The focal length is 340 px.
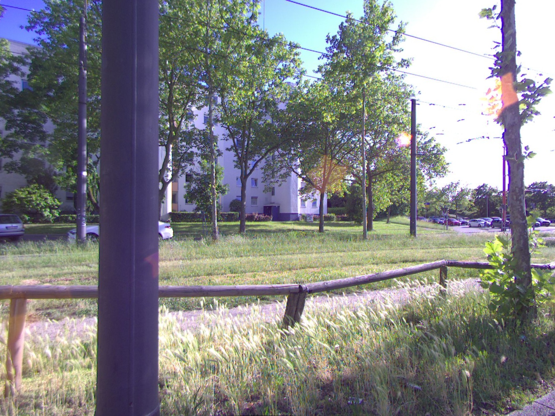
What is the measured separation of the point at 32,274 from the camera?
23.3 ft

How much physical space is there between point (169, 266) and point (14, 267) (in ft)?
12.3

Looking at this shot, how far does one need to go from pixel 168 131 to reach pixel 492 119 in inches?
754

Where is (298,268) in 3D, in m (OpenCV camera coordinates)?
(0.50, 1.42, 8.38)

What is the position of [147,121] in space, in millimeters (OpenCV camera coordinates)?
(-737, -473, 1910)

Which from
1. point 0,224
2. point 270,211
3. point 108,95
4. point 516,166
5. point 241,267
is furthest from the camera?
point 270,211

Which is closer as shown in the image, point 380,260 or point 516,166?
point 516,166

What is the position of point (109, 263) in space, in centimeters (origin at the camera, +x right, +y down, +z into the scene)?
(-442, 142, 880)

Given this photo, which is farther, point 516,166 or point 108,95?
point 516,166

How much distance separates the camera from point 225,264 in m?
8.67

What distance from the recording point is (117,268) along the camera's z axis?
735 centimetres

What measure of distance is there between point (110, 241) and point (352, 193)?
40.3 meters

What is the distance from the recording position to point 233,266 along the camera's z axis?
838cm

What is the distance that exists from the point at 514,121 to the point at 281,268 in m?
5.51

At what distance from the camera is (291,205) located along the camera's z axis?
52.2 metres

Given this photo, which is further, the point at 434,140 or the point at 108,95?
the point at 434,140

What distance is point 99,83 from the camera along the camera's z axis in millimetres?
1766

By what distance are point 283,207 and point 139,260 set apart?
42625 mm

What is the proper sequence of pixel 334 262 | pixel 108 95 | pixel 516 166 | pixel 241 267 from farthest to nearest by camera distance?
pixel 334 262 → pixel 241 267 → pixel 516 166 → pixel 108 95

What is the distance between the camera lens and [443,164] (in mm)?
32852

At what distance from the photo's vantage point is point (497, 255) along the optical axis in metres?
4.57

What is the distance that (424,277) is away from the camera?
778 centimetres

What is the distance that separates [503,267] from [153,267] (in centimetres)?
670
